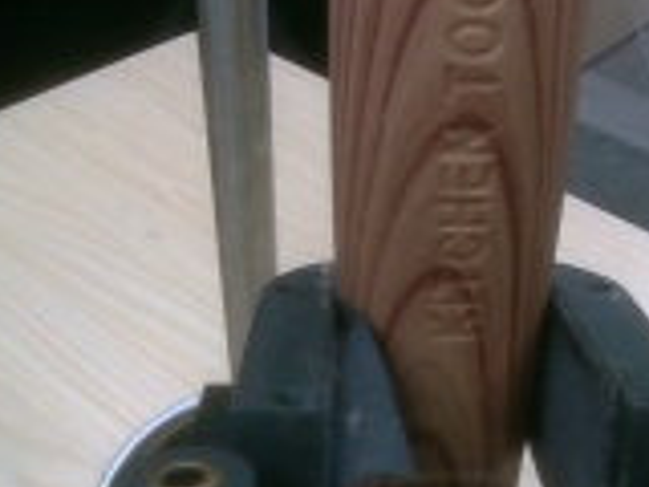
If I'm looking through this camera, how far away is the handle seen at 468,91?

Looks like 82 millimeters.

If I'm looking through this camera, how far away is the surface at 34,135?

Looks like 604 millimeters.

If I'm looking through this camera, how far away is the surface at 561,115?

Looks like 86 millimeters.

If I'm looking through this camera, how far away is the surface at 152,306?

Looks like 478 millimeters.

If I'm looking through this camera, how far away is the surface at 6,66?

Looks like 1352 millimeters.

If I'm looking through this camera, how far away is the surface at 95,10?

Looks like 1441 millimeters.

